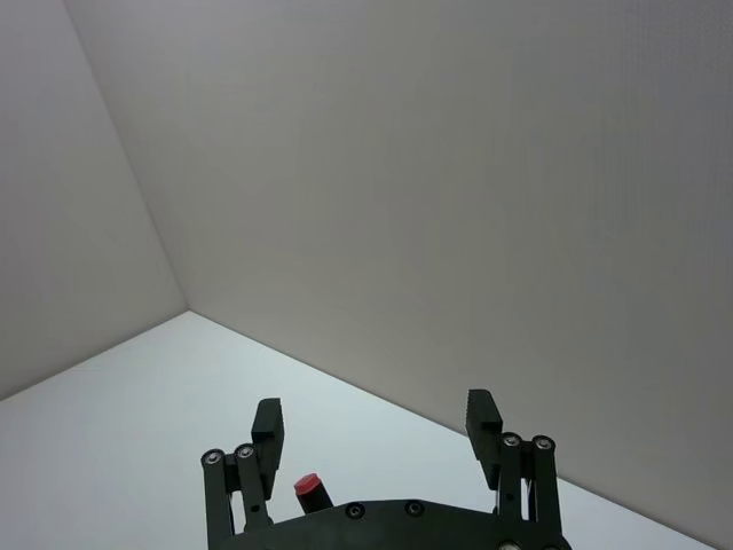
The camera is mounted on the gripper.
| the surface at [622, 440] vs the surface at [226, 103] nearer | The surface at [622, 440]. |
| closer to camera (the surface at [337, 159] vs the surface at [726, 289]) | The surface at [726, 289]. |
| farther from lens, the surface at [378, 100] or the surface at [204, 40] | The surface at [204, 40]. |
